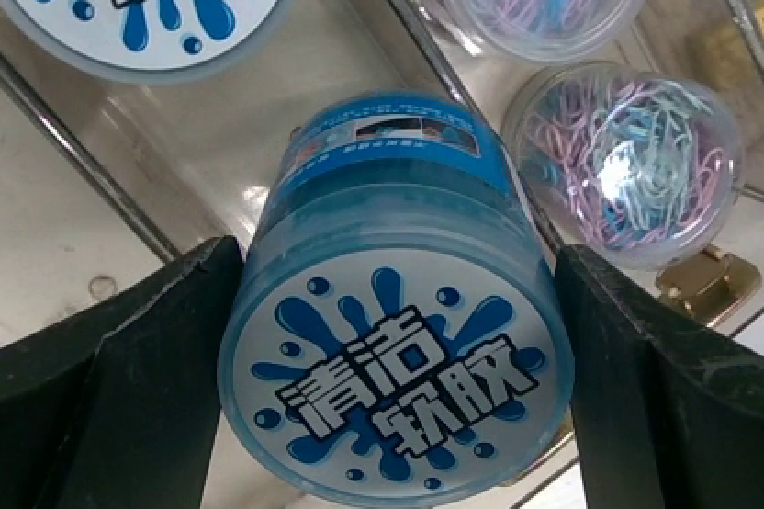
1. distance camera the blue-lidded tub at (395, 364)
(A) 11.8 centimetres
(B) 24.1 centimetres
A
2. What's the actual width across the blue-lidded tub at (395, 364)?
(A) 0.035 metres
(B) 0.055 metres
B
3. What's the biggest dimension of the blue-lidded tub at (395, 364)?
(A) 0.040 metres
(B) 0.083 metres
B
